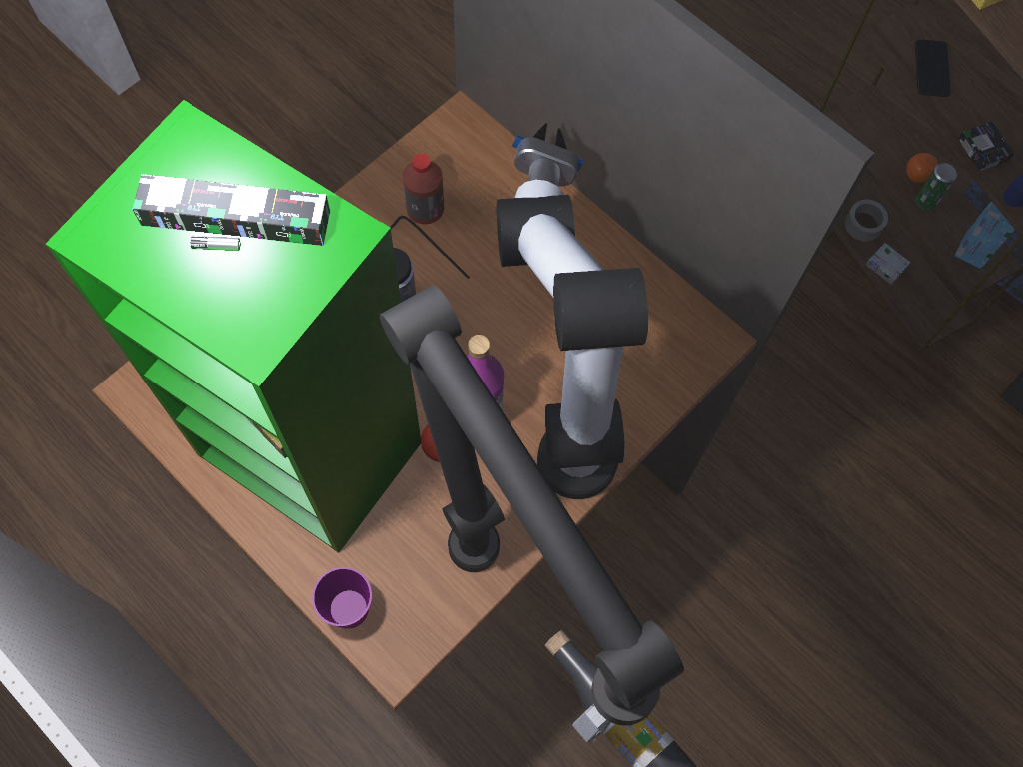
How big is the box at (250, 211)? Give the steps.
Actual size ≈ 20.2 cm
Edges: (135, 198), (326, 220)
Apparent size = √((326 − 135)² + (220 − 198)²) = 192 px
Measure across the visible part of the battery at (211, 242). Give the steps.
Actual size ≈ 5.2 cm
Edges: (190, 242), (240, 244)
Apparent size = √((240 − 190)² + (244 − 242)²) = 50 px
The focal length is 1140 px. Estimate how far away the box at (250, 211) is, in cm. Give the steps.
Depth = focal length × actual size ÷ apparent size = 1140 × 20.2 ÷ 192 = 119.9 cm
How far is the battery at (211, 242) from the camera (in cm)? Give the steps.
Depth = focal length × actual size ÷ apparent size = 1140 × 5.2 ÷ 50 = 118.6 cm
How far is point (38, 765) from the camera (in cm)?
253.6
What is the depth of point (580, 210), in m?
2.056
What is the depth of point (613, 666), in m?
1.144
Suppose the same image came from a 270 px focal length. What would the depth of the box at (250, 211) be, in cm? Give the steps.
Depth = focal length × actual size ÷ apparent size = 270 × 20.2 ÷ 192 = 28.4 cm
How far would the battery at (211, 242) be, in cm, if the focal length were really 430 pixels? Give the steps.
Depth = focal length × actual size ÷ apparent size = 430 × 5.2 ÷ 50 = 44.7 cm
